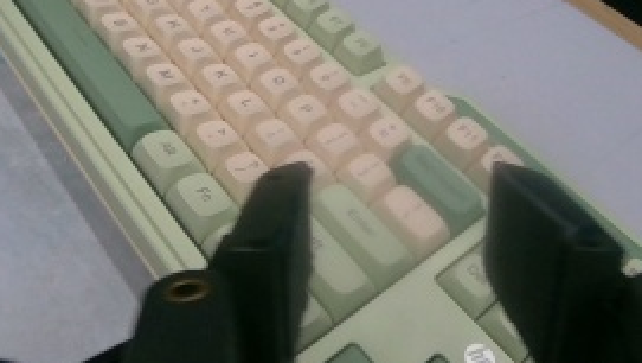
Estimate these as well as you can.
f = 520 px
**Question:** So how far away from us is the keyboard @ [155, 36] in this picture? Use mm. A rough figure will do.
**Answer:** Relative to the camera, the keyboard @ [155, 36] sits at a depth of 228mm.

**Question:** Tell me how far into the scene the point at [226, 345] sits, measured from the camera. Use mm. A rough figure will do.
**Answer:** The depth of the point at [226, 345] is 62mm.

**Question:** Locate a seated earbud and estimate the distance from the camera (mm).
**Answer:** I can't find the seated earbud in this picture.

